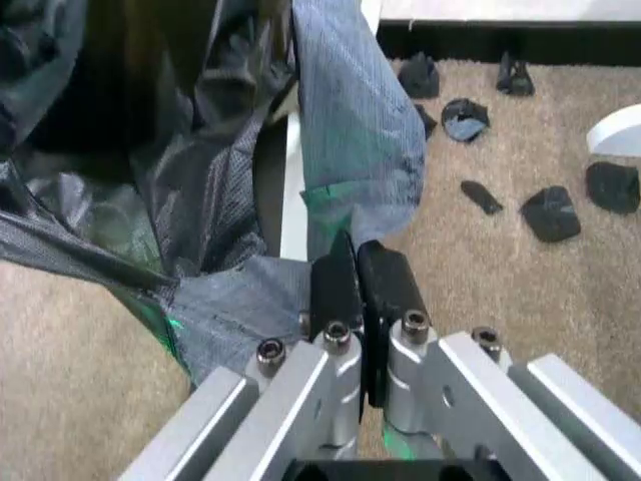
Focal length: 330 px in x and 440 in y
| the point at (327, 174) camera depth | 14.0 cm. |
| distance between the point at (527, 143) and the point at (600, 93) | 13.7 cm. |
| farther from viewpoint the point at (216, 422) vs the point at (564, 344) | The point at (564, 344). |
| the point at (413, 407) depth | 8.8 cm. |
| measured depth of the point at (58, 433) | 35.9 cm. |
| the point at (327, 174) ↔ the point at (564, 344) distance | 35.4 cm. |
